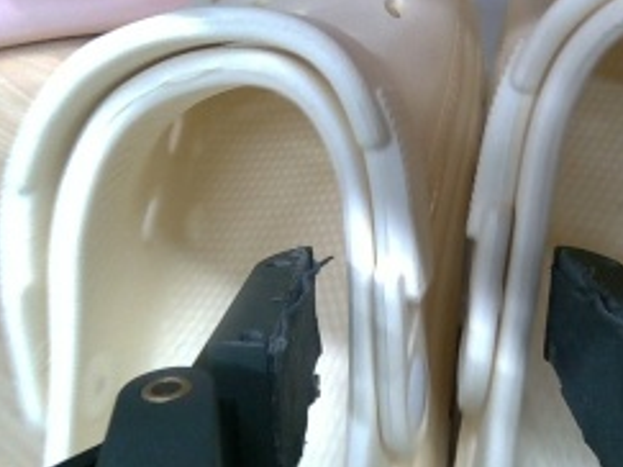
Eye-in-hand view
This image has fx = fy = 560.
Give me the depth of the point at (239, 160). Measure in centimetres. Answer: 18.2 cm.
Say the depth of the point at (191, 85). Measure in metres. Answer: 0.127 m.
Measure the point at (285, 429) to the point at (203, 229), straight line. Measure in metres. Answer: 0.112 m.
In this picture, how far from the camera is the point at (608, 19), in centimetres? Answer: 9.2 cm.
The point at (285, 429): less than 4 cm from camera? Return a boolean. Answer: False
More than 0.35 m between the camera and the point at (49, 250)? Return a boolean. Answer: False
